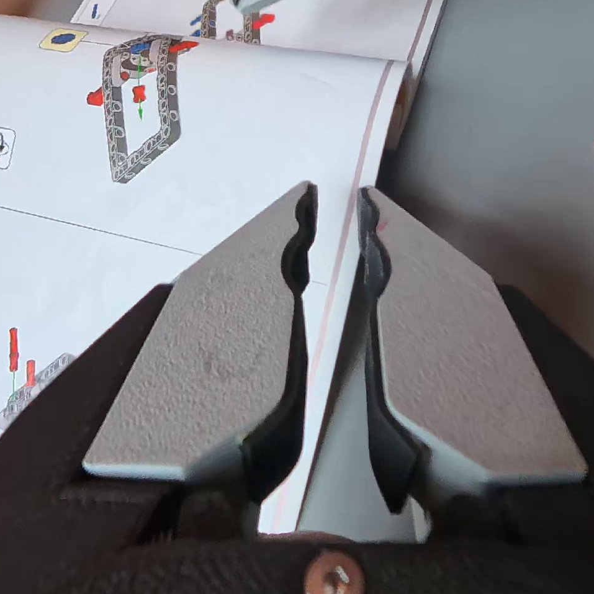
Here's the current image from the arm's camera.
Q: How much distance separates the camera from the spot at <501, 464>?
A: 66 millimetres
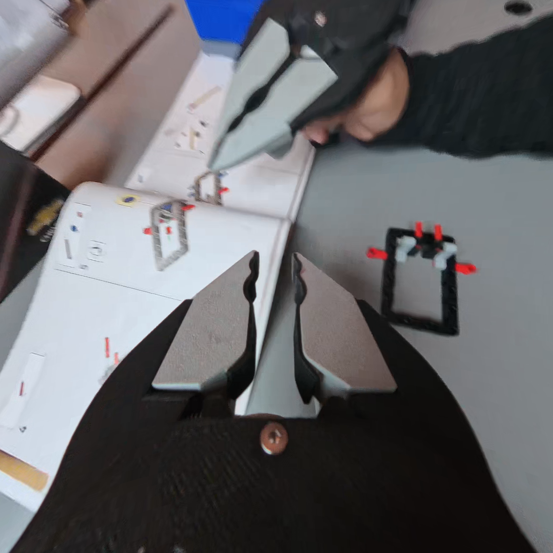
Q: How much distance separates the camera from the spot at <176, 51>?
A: 353 millimetres
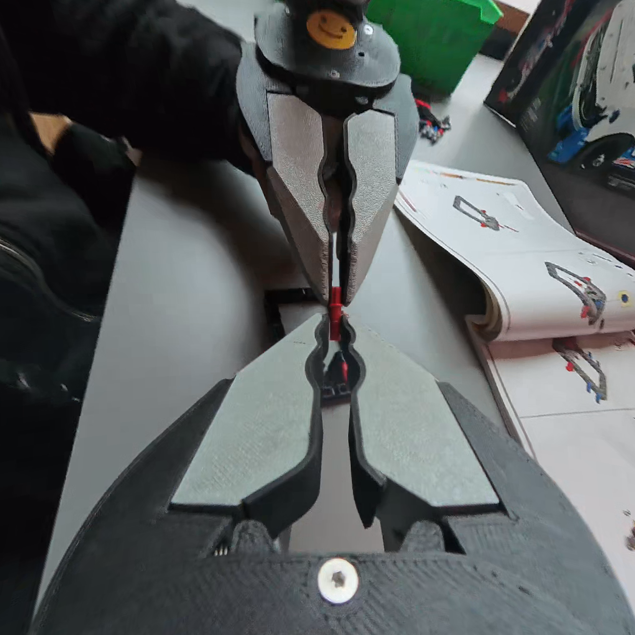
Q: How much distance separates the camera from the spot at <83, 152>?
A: 271 millimetres
